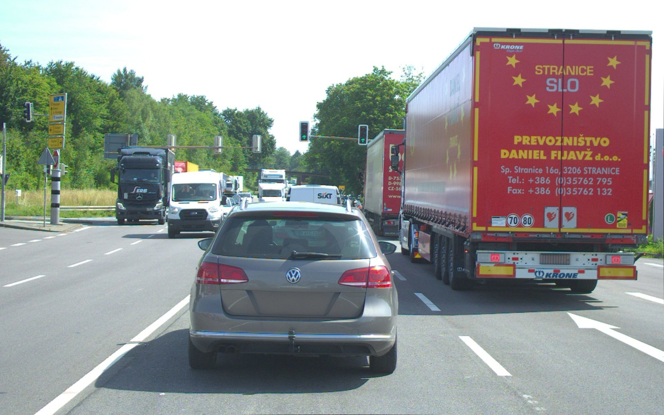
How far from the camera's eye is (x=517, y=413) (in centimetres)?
846

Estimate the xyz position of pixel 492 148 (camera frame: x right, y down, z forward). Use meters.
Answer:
(2.28, -0.76, 16.60)

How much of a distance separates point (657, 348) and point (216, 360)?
5.15 metres

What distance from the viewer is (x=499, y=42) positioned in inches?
659

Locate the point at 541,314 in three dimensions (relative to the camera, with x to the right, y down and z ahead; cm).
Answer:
(285, 149, 1599)

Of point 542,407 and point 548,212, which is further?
point 548,212

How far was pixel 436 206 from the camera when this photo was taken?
23858 mm

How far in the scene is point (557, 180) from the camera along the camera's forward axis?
1675 cm

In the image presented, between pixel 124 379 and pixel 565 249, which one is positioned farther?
pixel 565 249

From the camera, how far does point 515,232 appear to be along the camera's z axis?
1673cm

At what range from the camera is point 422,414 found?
835 centimetres

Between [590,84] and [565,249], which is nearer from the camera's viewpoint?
[590,84]

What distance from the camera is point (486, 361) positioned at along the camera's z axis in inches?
440

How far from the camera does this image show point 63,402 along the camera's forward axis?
28.3 feet

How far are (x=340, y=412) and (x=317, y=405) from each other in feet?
0.58

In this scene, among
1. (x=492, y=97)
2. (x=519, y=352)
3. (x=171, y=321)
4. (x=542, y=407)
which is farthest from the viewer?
(x=492, y=97)

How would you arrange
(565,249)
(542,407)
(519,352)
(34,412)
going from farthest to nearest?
(565,249) > (519,352) > (542,407) > (34,412)

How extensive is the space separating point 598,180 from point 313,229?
8.52m

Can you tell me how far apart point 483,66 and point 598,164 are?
213 centimetres

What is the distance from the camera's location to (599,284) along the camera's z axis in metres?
19.4

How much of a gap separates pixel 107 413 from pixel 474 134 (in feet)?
35.0

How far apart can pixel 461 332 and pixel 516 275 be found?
355 centimetres

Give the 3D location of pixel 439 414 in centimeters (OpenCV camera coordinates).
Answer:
(77, 147, 830)
